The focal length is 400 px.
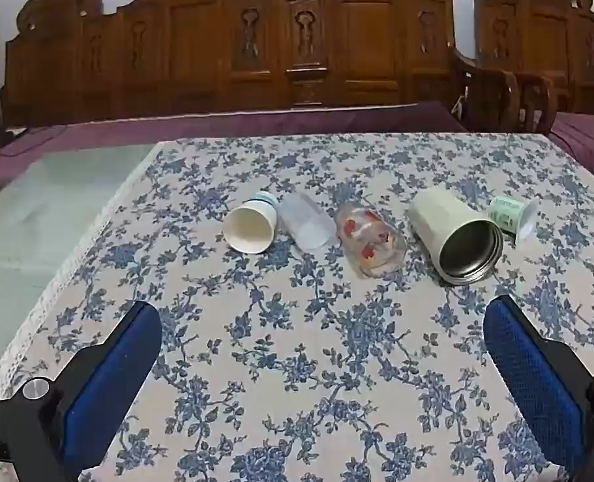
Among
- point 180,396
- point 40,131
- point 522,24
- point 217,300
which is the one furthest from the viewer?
point 40,131

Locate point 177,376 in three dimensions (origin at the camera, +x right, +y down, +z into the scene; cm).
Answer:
(-12.2, 14.1, 38.2)

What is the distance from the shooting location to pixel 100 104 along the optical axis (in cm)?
153.3

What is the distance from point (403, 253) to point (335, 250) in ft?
0.306

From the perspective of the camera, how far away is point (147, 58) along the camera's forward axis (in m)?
1.456

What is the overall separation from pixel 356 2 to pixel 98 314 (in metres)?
1.418

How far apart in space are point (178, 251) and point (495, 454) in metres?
0.469

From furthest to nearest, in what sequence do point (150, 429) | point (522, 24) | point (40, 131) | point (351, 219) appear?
point (40, 131)
point (522, 24)
point (351, 219)
point (150, 429)

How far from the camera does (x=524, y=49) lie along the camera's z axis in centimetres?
133.4

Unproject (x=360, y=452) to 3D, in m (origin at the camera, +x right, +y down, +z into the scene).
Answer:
(0.051, 0.183, 0.307)

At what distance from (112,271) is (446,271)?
0.443 metres

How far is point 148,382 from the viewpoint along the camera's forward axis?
0.375m

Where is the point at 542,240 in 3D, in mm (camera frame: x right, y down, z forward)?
(369, 9, 525)

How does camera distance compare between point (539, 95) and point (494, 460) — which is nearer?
point (494, 460)

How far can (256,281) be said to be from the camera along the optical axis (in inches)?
19.84

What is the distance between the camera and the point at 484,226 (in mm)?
466

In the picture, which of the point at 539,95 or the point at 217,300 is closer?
the point at 217,300

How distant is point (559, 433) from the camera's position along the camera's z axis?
0.063 m

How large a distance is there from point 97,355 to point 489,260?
0.478m

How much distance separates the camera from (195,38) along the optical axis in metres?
1.418

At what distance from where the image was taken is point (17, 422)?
0.060m

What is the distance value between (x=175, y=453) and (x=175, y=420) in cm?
3.5

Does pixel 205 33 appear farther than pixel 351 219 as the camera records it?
Yes
